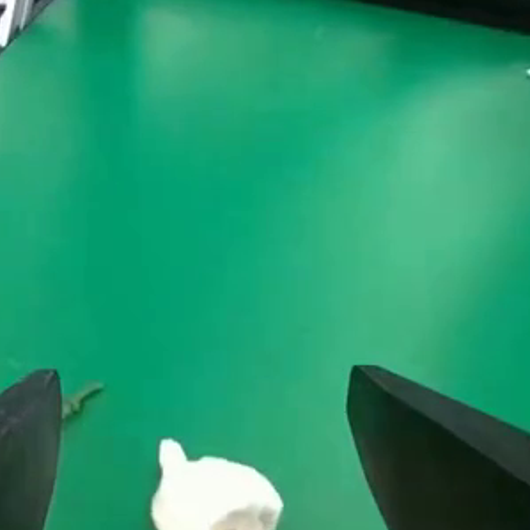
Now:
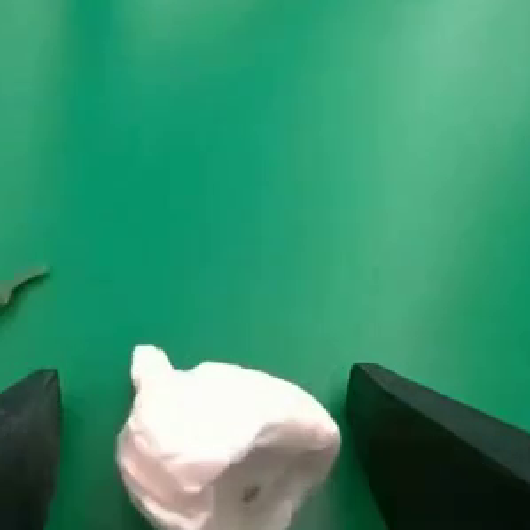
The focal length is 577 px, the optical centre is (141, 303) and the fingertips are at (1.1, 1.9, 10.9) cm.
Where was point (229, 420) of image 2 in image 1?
[218, 492]
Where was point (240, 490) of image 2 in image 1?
out of view
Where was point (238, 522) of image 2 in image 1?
out of view
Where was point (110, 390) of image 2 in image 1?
[146, 472]
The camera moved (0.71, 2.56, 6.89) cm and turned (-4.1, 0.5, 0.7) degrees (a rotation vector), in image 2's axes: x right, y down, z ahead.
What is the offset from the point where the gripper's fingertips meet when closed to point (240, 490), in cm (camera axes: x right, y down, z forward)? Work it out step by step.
Same point in image 1: out of view, so can't triangulate
Depth ~ 9.4 cm
Right of the camera = (x - centre x) * depth / focal length = (240 - 141) * 9.4 / 577 = 1.6 cm
Down from the camera = (y - centre y) * depth / focal length = (490 - 303) * 9.4 / 577 = 3.0 cm
Offset = (right, down, depth) - fingertips = (1.6, 3.0, 9.4) - (1.1, 1.9, 10.9) = (0.5, 1.1, -1.5) cm
Would closing now pinch that exact spot? yes
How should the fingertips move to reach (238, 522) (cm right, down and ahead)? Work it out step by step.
Same point in image 1: out of view, so can't triangulate
Depth ~ 9.7 cm
Right of the camera = (x - centre x) * depth / focal length = (238 - 141) * 9.7 / 577 = 1.6 cm
Down from the camera = (y - centre y) * depth / focal length = (522 - 303) * 9.7 / 577 = 3.7 cm
Offset = (right, down, depth) - fingertips = (1.6, 3.7, 9.7) - (1.1, 1.9, 10.9) = (0.5, 1.8, -1.2) cm
Would closing now pinch that exact spot? maybe
